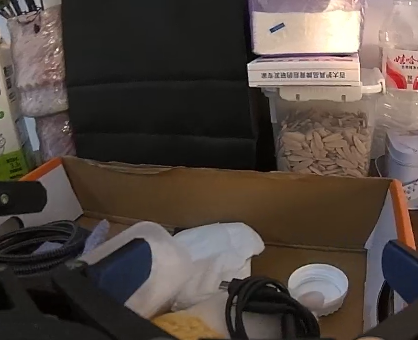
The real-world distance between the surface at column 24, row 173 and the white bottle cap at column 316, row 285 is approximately 46 centimeters.
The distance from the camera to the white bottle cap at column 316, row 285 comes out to 23 centimeters.
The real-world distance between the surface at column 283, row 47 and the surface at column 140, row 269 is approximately 25 centimeters.
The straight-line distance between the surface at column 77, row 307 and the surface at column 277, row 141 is 32 centimeters.
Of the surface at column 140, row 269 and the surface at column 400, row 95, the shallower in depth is the surface at column 140, row 269.
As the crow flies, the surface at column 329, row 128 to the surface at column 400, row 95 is 11 centimeters.
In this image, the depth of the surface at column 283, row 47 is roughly 30 centimeters.
